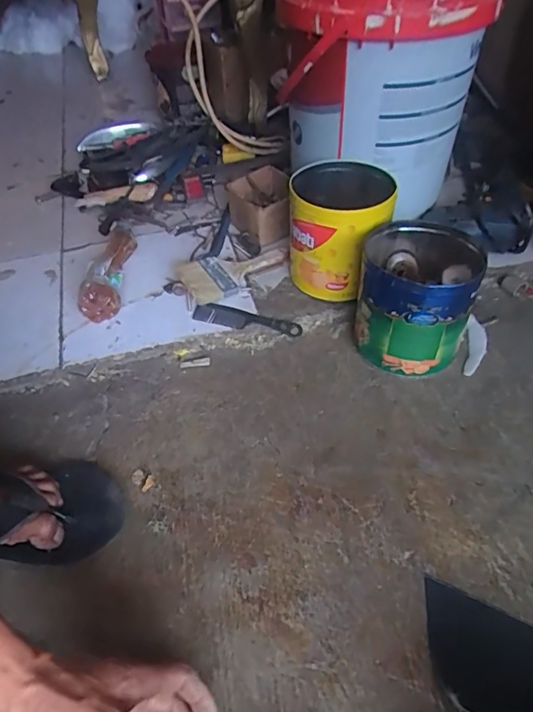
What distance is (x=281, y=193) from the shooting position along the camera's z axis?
0.848 metres

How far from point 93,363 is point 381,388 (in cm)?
40.5

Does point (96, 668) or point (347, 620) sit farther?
point (347, 620)

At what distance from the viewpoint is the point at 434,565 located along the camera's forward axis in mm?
485

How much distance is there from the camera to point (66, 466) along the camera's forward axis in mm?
571

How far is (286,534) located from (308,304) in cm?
35.2

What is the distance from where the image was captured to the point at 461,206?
2.534 feet

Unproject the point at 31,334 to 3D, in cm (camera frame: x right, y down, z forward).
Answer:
(-34.8, -3.2, 71.4)

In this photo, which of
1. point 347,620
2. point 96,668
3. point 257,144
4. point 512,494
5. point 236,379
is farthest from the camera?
point 257,144

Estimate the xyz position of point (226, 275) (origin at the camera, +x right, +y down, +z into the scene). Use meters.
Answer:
(-0.062, -0.125, 0.750)

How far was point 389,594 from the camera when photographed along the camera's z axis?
46.9cm

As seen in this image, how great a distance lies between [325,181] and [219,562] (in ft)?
1.835

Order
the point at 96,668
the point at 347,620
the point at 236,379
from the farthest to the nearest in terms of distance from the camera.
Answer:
the point at 236,379 > the point at 347,620 > the point at 96,668

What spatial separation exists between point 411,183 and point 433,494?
48.6cm

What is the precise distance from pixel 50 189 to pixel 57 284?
0.285 metres

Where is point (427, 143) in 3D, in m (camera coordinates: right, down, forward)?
(0.236, -0.312, 0.708)

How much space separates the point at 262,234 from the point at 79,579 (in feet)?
1.879

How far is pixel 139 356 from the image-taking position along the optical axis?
2.270ft

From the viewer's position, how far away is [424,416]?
1.979ft

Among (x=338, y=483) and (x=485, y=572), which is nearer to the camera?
(x=485, y=572)

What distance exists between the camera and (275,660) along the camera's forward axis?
43.6 centimetres

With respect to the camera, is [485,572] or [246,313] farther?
[246,313]

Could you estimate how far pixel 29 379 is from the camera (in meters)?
0.670
